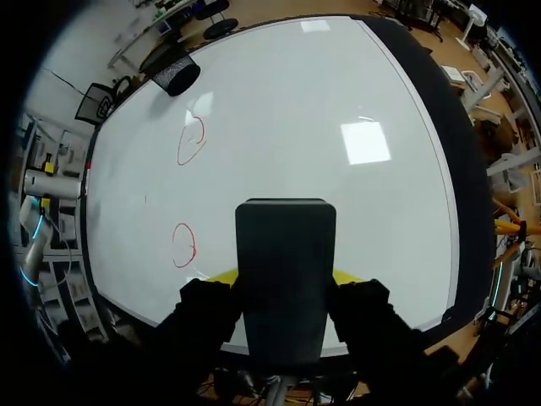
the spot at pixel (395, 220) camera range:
6 inches
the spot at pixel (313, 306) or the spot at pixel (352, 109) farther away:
the spot at pixel (352, 109)
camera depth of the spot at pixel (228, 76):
9 inches
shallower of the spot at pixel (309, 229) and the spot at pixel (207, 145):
the spot at pixel (309, 229)
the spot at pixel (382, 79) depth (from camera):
7 inches
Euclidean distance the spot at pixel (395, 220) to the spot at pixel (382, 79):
8 inches
